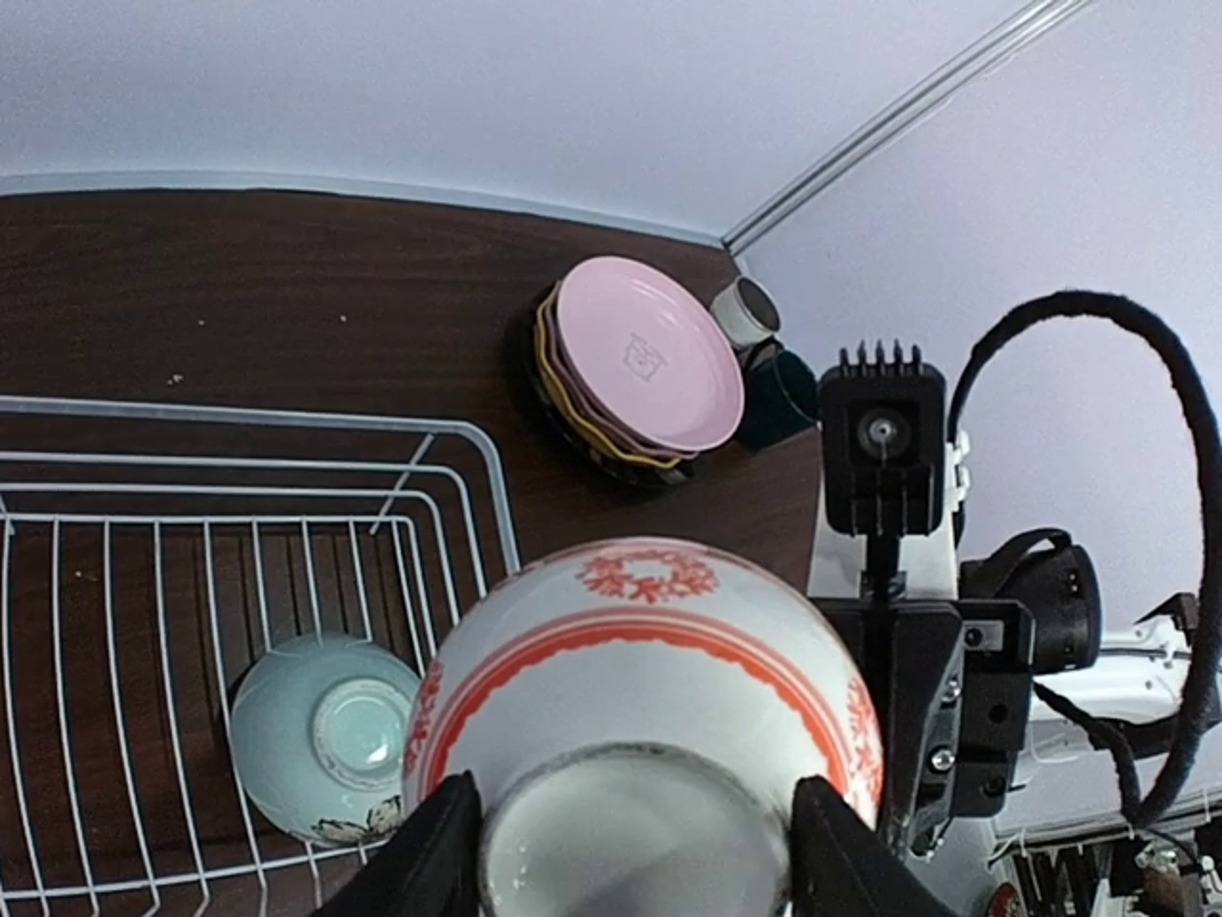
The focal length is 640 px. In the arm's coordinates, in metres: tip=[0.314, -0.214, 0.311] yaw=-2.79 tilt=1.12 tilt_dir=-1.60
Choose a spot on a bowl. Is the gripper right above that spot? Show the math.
Bowl: pixel (319, 715)
Going straight down, the gripper lands at: (634, 811)
Error right in the picture ≈ -0.012 m
Error up in the picture ≈ 0.038 m
Picture right, in the arm's axes = (cos(yaw), sin(yaw)) = (cos(-2.79), sin(-2.79)) = (-0.939, -0.344)
Picture up, in the arm's axes = (-sin(yaw), cos(yaw)) = (0.344, -0.939)
Move = error right * picture right + error up * picture up = -0.012 * (-0.939, -0.344) + 0.038 * (0.344, -0.939) = (0.024, -0.032) m
Target = tip + move = (0.314, -0.214) + (0.024, -0.032) = (0.338, -0.246) m
Distance to move = sqrt(0.024^2 + (-0.032)^2) = 0.040 m
Lined up (within 0.02 m)? 0.040 >= 0.02, so no
